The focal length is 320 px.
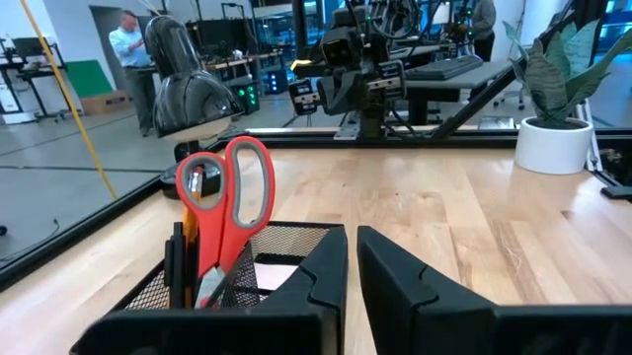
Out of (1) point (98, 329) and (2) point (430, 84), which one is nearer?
(1) point (98, 329)

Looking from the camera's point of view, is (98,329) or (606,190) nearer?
(98,329)

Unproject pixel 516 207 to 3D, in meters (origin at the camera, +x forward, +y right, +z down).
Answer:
(0.423, 0.264, 0.036)

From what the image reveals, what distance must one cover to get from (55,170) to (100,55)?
319.6 centimetres

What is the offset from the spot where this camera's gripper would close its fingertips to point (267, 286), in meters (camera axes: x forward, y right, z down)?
(0.214, -0.062, 0.088)

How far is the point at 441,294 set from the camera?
62 mm

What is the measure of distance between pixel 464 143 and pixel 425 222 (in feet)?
1.005

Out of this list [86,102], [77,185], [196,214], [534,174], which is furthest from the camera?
[86,102]

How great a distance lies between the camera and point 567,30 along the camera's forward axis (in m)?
0.516

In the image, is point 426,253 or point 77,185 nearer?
point 426,253

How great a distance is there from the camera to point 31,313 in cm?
31.9

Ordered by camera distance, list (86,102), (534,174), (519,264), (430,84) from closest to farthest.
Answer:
(519,264)
(534,174)
(430,84)
(86,102)

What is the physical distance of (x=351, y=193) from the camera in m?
0.501

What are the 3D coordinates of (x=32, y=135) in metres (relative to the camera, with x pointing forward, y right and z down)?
(4.897, -4.437, -0.699)

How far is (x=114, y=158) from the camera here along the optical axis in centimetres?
355.8

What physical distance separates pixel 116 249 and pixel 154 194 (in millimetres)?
166

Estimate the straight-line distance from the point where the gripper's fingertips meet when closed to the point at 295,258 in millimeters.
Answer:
261

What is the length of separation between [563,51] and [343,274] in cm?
55.6

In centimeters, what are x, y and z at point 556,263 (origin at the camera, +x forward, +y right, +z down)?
(32.0, 24.1, 8.4)

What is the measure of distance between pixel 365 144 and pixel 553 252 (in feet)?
1.350

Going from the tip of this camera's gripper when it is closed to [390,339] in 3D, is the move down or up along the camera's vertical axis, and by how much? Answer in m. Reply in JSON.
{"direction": "down", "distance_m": 0.017}

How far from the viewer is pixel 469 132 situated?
670 mm

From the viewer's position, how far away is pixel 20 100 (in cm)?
526.7

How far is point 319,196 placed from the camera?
19.81 inches

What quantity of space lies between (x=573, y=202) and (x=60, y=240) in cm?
67.9

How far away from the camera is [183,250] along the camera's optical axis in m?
0.197

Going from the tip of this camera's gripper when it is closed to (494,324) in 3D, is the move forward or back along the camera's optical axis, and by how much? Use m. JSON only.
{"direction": "back", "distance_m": 0.074}
